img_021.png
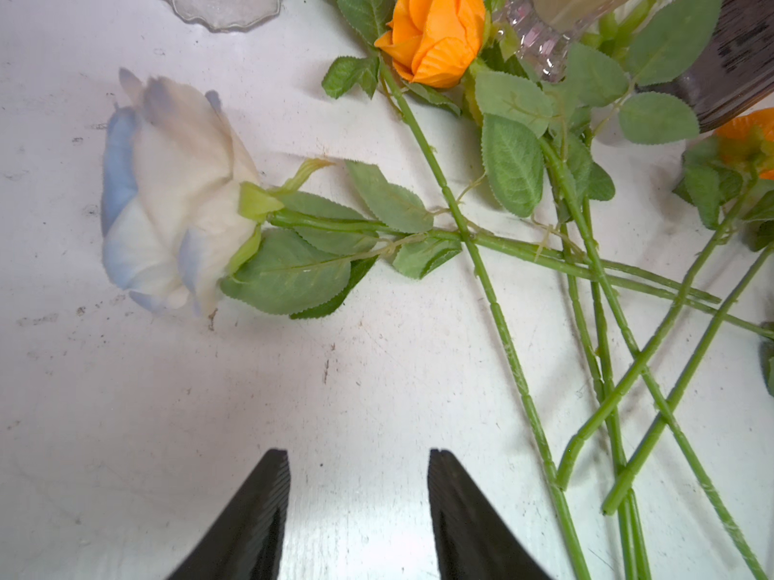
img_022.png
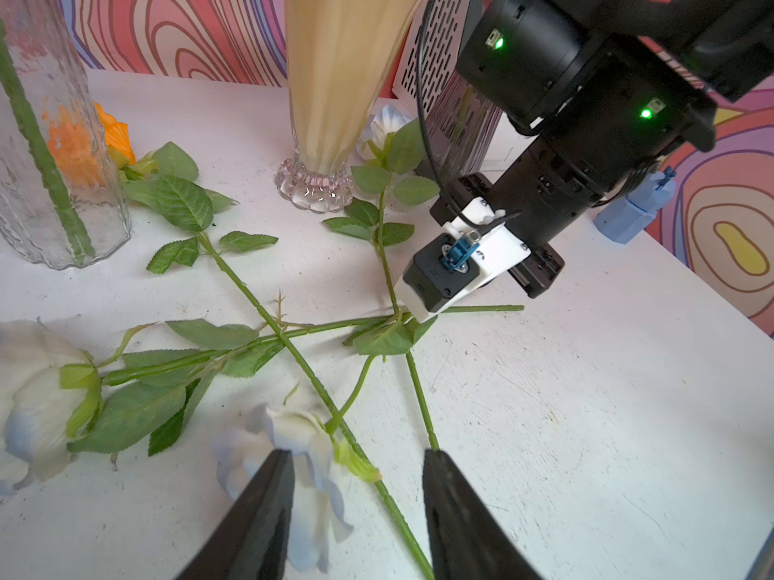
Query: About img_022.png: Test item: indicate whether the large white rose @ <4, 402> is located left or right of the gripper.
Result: left
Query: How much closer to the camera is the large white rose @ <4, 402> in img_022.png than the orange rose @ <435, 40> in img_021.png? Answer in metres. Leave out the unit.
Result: 0.036
